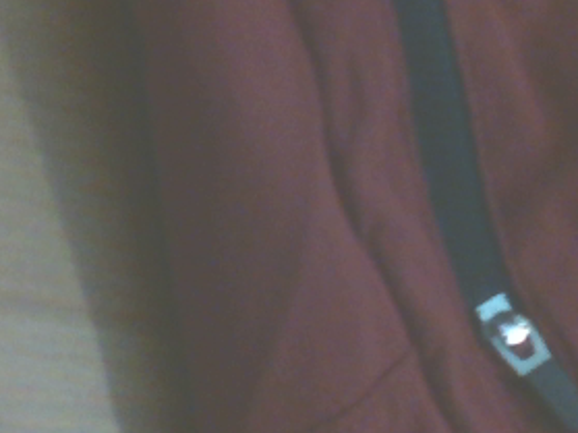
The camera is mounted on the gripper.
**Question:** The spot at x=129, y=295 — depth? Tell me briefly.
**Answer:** Approximately 16 centimetres.

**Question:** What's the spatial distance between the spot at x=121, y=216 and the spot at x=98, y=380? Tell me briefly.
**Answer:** It's about 2 centimetres.

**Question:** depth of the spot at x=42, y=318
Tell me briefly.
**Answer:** Around 15 centimetres.

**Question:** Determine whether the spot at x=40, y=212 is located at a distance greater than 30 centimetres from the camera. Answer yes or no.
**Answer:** No.

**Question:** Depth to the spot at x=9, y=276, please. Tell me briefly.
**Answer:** 15 centimetres.

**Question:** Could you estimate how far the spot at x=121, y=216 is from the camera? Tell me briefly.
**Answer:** About 16 centimetres from the camera.

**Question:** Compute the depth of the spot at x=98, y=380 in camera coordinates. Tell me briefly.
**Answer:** Looks like 15 centimetres.

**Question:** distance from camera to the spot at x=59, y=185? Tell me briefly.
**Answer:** That's 15 centimetres.

